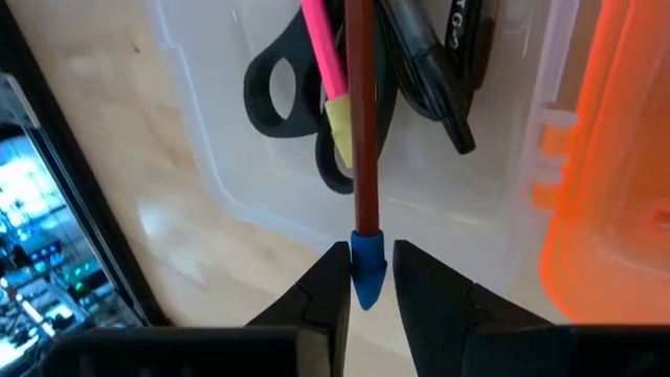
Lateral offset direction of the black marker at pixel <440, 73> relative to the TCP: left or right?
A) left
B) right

B) right

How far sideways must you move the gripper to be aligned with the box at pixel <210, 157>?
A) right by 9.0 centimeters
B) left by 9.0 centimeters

B) left by 9.0 centimeters

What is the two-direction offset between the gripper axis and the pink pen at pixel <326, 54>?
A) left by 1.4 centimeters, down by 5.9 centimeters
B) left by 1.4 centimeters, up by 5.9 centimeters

B) left by 1.4 centimeters, up by 5.9 centimeters

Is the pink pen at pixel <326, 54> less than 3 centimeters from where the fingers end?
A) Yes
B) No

B) No

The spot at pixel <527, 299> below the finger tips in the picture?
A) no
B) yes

B) yes

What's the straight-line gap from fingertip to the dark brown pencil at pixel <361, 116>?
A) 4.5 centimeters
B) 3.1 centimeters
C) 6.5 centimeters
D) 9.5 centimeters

A) 4.5 centimeters

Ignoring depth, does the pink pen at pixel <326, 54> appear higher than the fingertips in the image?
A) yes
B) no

A) yes

